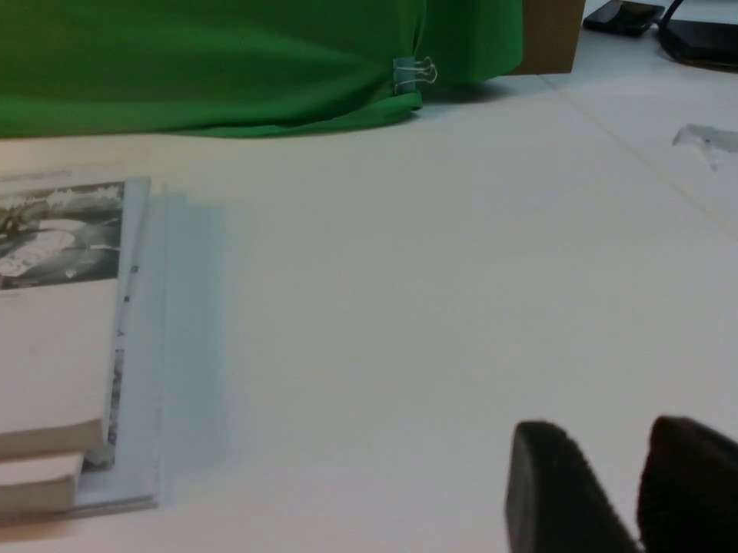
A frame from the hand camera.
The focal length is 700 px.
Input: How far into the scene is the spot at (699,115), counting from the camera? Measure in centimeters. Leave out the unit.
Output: 54.9
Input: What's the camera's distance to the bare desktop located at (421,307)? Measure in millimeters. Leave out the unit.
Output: 341
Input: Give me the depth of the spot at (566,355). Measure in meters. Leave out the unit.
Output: 0.309
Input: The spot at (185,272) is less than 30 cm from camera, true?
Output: no
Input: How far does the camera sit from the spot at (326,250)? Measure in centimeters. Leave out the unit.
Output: 38.8
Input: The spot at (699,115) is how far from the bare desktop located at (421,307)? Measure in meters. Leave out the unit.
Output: 0.338
